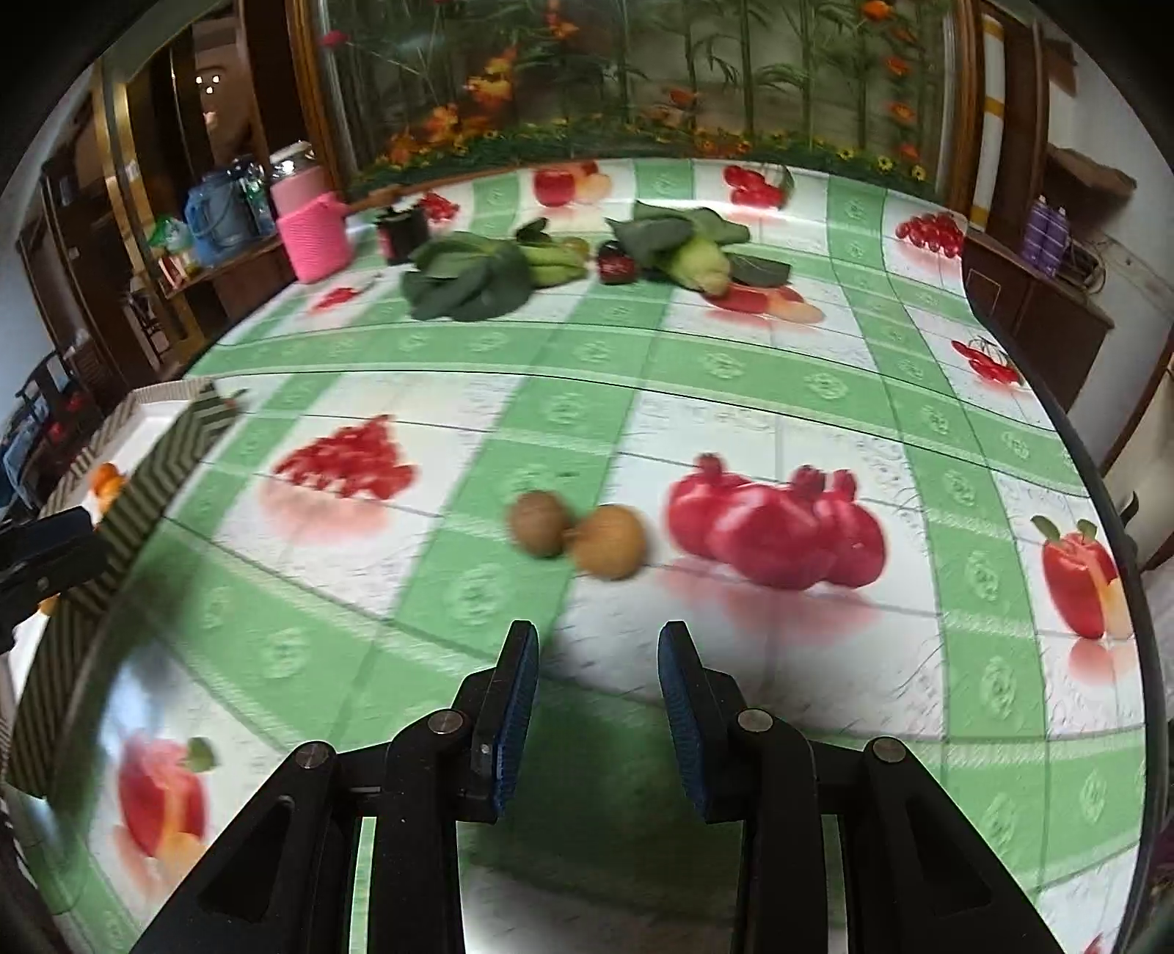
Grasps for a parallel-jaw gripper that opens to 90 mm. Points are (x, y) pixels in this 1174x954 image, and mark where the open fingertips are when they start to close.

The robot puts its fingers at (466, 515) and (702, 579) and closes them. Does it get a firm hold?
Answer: Yes

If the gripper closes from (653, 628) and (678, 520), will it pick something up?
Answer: No

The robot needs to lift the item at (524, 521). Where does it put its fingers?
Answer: [[550, 598], [596, 500]]

